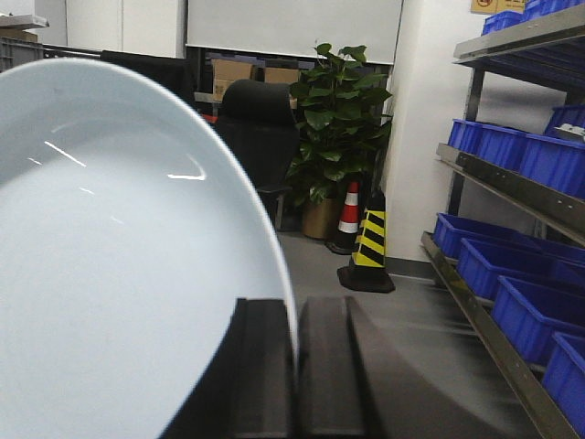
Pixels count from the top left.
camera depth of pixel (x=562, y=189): 4 ft.
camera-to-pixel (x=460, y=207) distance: 9 ft.
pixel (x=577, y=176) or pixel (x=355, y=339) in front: Pixel (x=355, y=339).
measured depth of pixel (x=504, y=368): 5 ft.
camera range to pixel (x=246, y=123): 7 ft.
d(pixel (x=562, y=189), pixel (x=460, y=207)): 4 ft.
